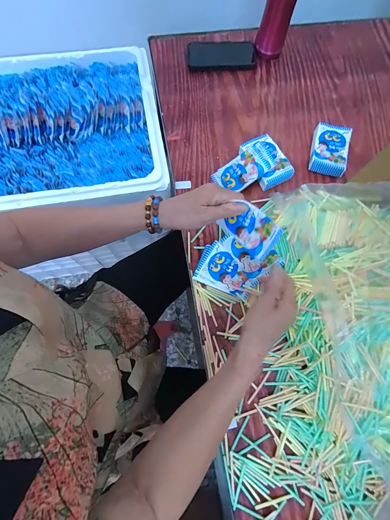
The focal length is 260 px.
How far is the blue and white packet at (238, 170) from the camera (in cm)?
51.7
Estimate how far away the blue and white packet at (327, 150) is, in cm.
54.5
